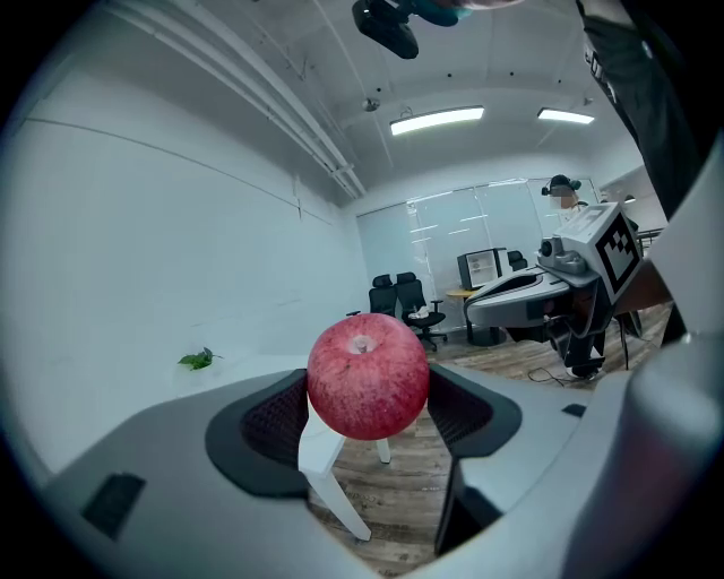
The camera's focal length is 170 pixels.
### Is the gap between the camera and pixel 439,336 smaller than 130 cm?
no

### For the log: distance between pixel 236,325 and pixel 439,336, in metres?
2.636 m

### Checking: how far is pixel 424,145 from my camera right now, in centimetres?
238.9 cm

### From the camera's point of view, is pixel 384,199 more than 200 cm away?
yes

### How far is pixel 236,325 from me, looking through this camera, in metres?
0.966 m

